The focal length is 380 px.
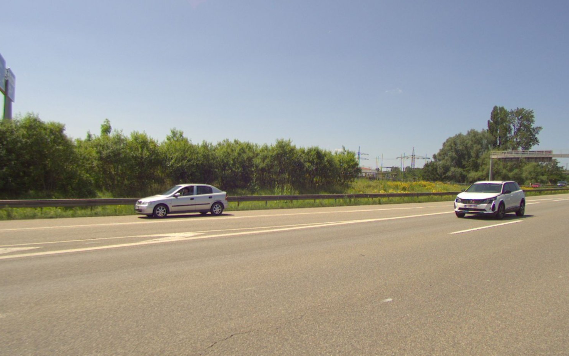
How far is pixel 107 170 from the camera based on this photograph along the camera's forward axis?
26.2m

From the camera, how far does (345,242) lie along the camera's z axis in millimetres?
9581

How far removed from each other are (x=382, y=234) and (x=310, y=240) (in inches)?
104

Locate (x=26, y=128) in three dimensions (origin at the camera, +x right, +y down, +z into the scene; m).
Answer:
(-13.09, -2.40, 18.79)

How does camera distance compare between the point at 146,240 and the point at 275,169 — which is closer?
the point at 146,240

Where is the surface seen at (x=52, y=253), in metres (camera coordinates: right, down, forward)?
(-4.75, 1.49, 7.58)

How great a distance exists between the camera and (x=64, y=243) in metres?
8.86

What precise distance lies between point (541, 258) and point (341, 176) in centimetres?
2769

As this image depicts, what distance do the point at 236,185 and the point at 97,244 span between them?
20072 millimetres

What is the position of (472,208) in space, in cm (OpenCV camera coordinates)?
(811, 127, 1695)

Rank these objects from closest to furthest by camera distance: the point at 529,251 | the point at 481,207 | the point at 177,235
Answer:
1. the point at 529,251
2. the point at 177,235
3. the point at 481,207

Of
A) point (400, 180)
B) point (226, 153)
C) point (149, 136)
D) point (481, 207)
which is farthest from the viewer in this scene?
point (400, 180)

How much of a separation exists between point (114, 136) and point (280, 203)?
10558mm

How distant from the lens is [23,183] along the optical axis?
20566 millimetres

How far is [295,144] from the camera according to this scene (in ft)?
97.1

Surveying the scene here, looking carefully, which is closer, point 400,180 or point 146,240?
point 146,240

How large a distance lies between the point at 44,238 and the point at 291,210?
12.6m

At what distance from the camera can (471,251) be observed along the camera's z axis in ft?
28.1

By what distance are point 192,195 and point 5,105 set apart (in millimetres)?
33923

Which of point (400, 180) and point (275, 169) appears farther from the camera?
point (400, 180)

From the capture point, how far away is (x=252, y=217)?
52.3 ft

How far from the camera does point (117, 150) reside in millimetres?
21580

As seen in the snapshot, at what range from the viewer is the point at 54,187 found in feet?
69.4
